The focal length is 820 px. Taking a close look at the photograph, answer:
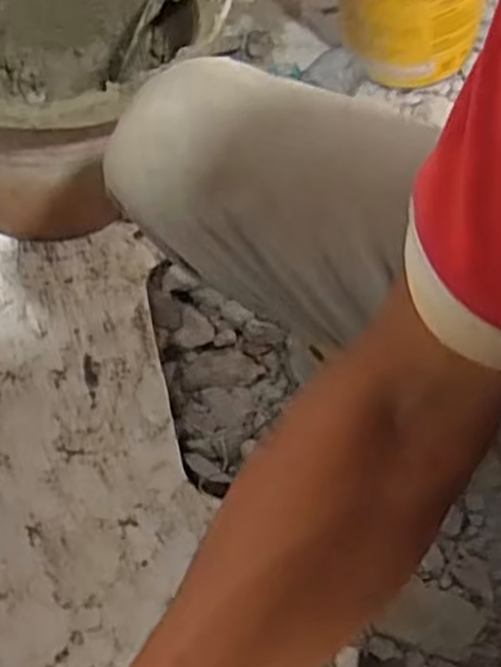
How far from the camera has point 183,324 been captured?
2.564ft

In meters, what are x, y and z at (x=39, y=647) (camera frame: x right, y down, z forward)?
(-0.155, 0.230, 0.595)

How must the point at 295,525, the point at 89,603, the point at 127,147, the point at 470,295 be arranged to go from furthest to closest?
1. the point at 89,603
2. the point at 127,147
3. the point at 295,525
4. the point at 470,295

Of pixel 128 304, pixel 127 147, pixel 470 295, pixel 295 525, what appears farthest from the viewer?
pixel 128 304

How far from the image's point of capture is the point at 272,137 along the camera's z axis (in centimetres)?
48.3

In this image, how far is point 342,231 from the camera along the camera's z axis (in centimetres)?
49.2

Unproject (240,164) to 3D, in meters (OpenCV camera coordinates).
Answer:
(-0.006, -0.100, 0.483)

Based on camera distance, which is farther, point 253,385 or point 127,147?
point 253,385

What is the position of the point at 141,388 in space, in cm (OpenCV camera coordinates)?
(-9.6, 4.8, 71.3)

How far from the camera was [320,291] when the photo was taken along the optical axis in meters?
0.50

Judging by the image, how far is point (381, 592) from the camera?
1.126ft

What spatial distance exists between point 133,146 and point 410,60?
602mm

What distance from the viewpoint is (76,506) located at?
65.1 cm

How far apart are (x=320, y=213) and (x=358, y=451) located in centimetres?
19.9

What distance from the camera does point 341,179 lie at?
0.49 meters

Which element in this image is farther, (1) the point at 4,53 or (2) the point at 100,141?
(1) the point at 4,53

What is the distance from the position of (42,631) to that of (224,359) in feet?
0.98

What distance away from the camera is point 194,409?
750mm

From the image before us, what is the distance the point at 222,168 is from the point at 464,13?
57.1 centimetres

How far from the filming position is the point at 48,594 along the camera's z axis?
2.017ft

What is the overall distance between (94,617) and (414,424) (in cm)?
37.2

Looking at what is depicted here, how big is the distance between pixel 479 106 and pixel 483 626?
20.54 inches

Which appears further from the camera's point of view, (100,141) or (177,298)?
(177,298)
